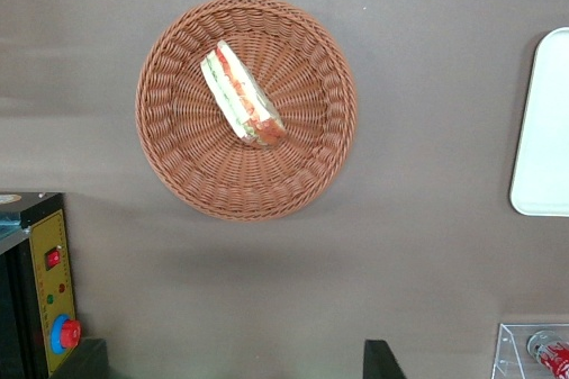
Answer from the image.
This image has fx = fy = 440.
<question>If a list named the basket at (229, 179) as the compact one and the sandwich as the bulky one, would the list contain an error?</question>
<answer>Yes.</answer>
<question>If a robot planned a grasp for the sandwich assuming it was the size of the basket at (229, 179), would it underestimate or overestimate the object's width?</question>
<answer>Overestimate.</answer>
